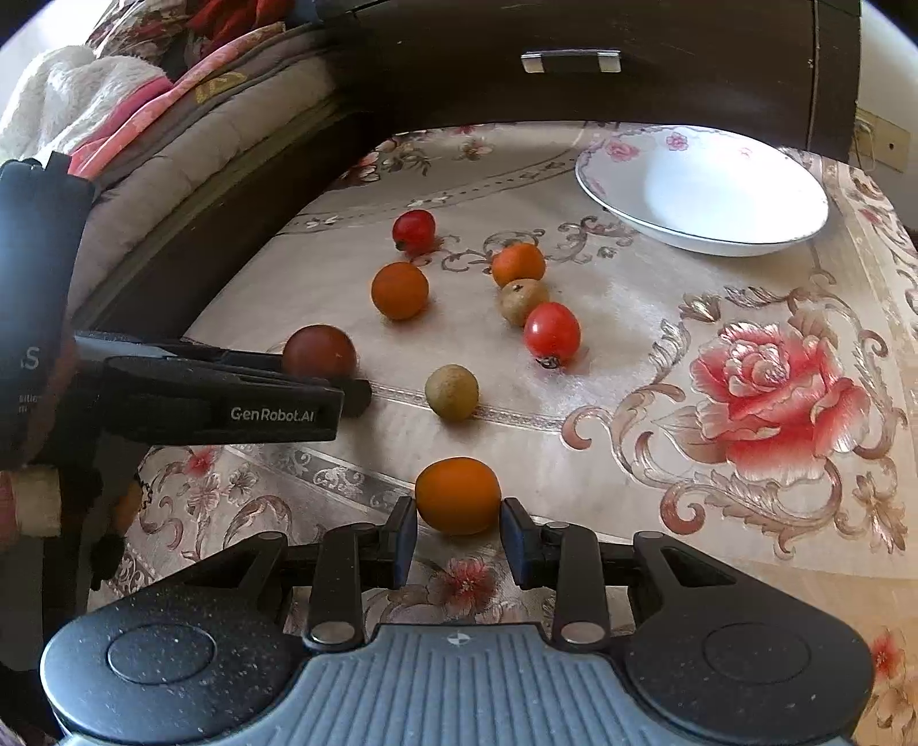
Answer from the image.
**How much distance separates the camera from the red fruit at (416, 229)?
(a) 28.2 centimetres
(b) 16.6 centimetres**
(a) 28.2 centimetres

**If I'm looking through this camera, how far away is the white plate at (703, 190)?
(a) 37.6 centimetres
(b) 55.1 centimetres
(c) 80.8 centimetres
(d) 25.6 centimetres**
(d) 25.6 centimetres

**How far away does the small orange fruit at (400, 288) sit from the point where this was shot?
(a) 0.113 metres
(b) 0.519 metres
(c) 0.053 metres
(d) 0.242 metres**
(d) 0.242 metres

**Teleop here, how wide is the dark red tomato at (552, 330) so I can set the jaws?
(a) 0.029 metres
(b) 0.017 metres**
(a) 0.029 metres

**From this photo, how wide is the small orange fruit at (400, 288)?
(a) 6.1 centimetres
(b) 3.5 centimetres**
(b) 3.5 centimetres

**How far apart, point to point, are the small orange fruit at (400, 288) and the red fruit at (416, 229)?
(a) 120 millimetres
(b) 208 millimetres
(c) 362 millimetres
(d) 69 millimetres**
(d) 69 millimetres

